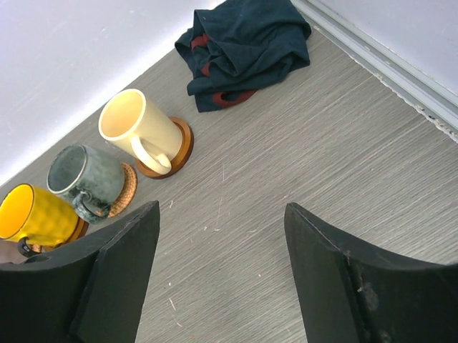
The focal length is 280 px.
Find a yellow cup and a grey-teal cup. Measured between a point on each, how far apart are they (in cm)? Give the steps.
Yellow cup: at (33, 214), depth ≈ 40.5 cm
Grey-teal cup: at (84, 175), depth ≈ 38.6 cm
Gap in the image plane ≈ 10.2 cm
Depth gap = 40.5 − 38.6 = 1.9 cm
Distance = √(gap in the image plane² + depth gap²) = √(10.2² + 1.9²) = 10.4 cm
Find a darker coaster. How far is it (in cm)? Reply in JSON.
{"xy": [182, 157], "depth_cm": 42.9}
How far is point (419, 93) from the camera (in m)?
0.32
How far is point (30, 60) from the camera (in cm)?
49.7
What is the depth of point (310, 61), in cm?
41.1
